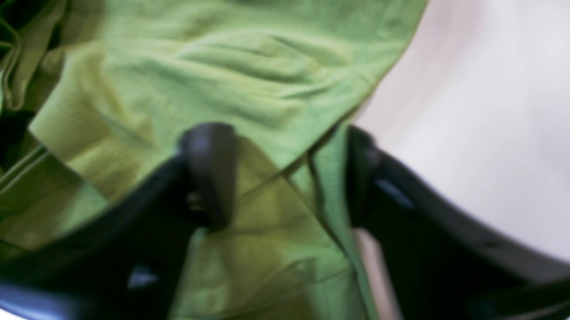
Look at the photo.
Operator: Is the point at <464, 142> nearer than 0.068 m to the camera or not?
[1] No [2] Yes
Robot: [1] No
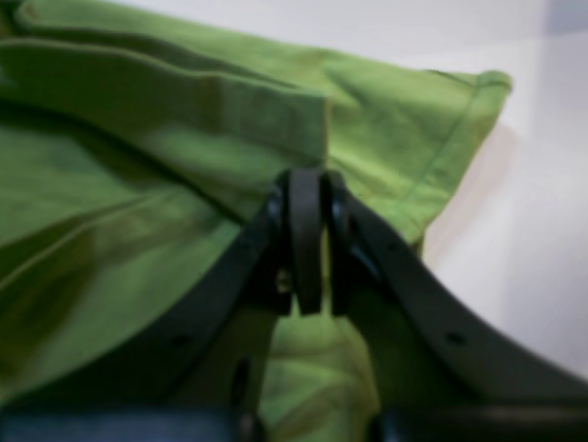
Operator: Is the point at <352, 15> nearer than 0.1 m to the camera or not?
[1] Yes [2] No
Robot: [2] No
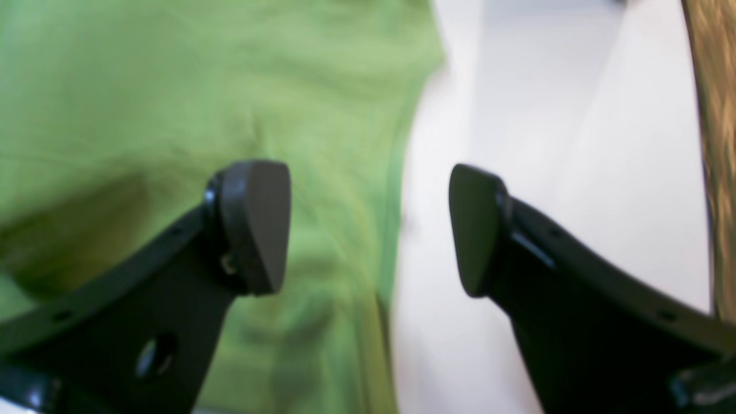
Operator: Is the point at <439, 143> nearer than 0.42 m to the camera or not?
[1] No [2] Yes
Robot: [2] Yes
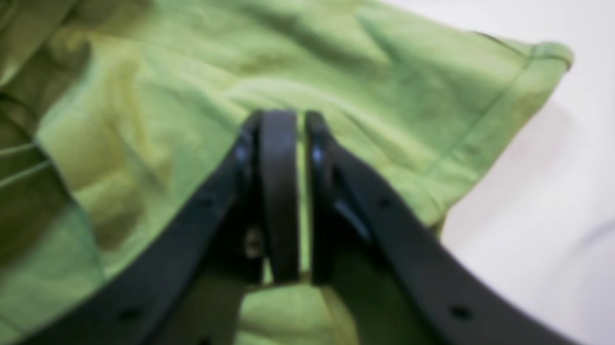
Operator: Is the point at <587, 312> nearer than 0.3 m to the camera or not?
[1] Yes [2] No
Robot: [1] Yes
